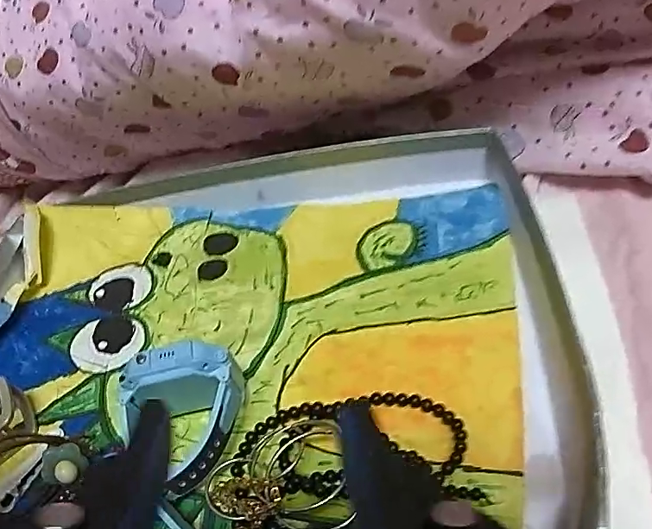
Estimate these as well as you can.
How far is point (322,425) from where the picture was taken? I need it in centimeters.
23.1 centimeters
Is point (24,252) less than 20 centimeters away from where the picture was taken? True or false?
false
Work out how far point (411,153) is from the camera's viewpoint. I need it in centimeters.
32.2 centimeters
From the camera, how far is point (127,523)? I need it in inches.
2.8 inches
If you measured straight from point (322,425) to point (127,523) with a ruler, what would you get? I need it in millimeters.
165 millimeters
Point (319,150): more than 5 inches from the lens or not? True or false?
true
